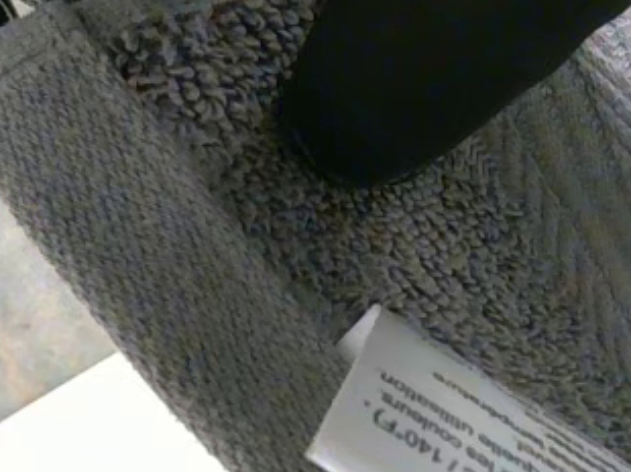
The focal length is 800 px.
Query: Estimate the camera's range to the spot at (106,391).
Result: approximately 581 millimeters
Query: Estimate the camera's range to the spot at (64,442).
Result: approximately 545 millimeters
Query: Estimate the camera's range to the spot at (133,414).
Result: approximately 533 millimeters
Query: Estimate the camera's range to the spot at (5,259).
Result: approximately 598 millimeters
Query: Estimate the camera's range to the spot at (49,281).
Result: approximately 611 millimeters
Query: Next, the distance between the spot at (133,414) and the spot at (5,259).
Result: approximately 166 millimeters
